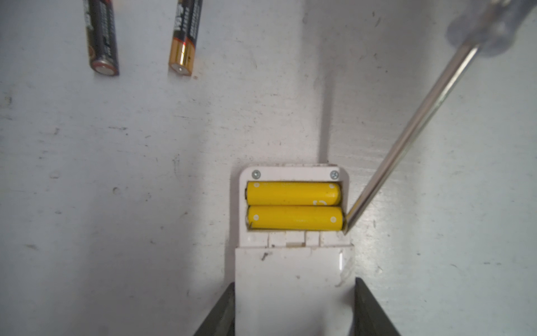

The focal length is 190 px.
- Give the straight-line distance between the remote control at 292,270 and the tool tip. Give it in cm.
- 2.4 centimeters, roughly.
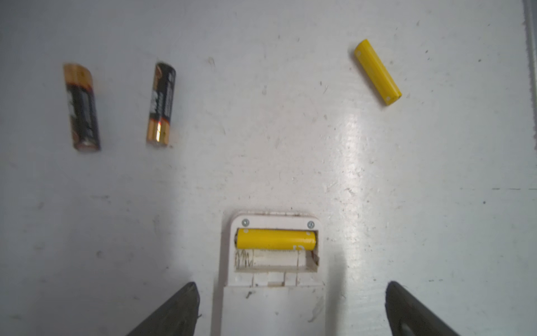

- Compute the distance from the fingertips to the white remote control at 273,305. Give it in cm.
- Estimated at 1.1 centimeters.
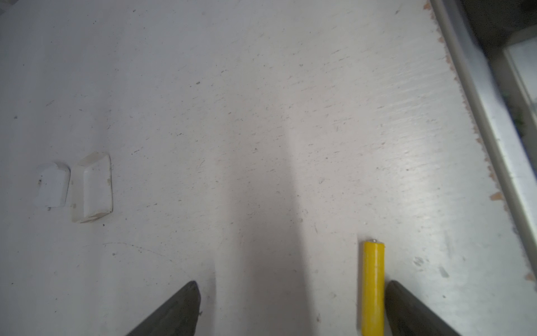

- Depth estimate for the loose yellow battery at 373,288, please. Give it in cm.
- That's 9.2 centimeters.
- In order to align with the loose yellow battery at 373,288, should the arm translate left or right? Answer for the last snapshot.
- Right, I think.
